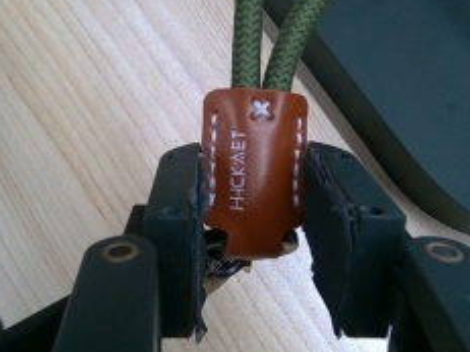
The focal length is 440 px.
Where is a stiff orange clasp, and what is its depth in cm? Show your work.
Location: (255, 119)
Endpoints: (254, 90), (254, 257)
Size in the image = 257 - 90 = 167 px
Physical size ~ 3.7 cm
Depth = focal length * physical size / size in the image = 440 * 3.7 / 167 = 9.7 cm
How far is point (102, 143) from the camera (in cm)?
21.4
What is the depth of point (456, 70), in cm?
23.3
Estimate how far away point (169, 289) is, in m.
0.077
